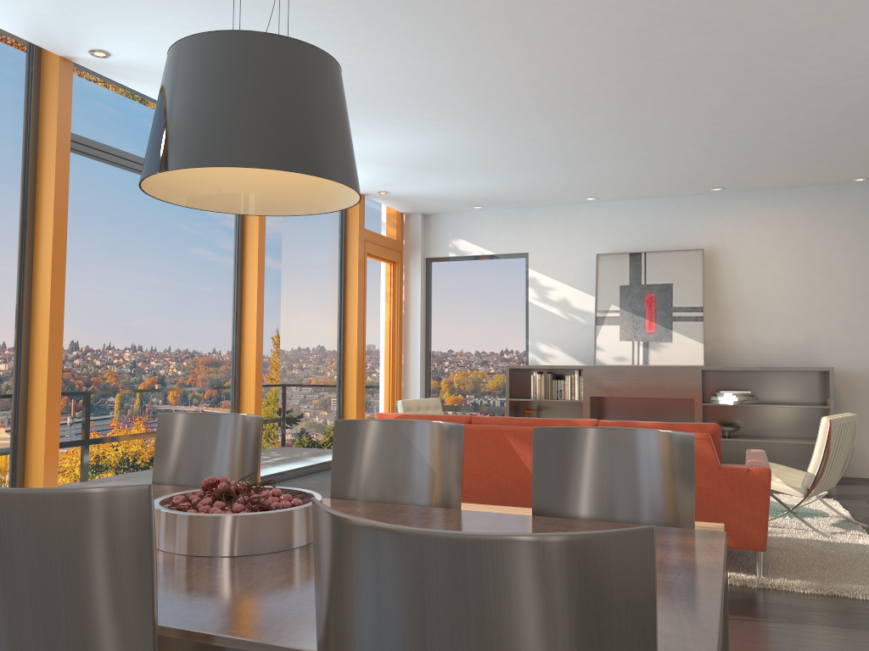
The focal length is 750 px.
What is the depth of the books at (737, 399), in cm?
800.2
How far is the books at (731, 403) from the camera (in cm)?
800.0
